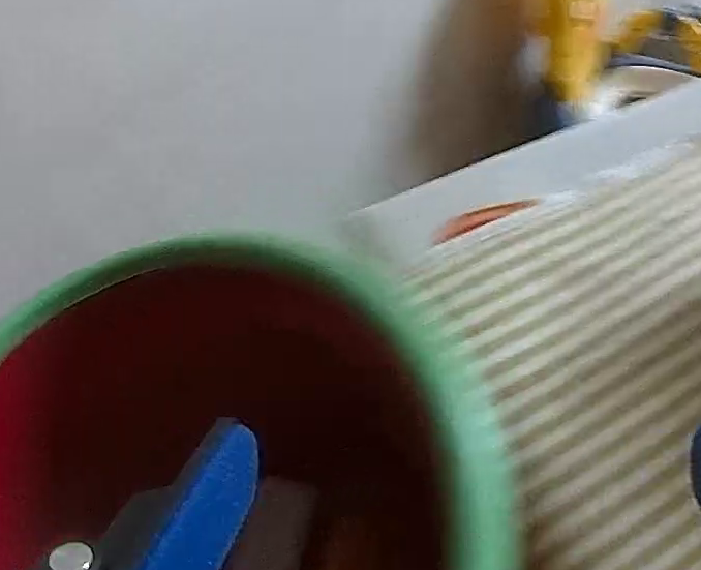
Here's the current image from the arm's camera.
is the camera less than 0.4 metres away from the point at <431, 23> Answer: No
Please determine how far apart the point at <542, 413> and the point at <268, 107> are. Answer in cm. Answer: Estimated: 35 centimetres.
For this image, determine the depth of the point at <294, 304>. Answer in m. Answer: 0.26 metres, roughly.
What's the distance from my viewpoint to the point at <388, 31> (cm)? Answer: The depth is 55 centimetres.
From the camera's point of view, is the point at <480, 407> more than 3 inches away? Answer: Yes
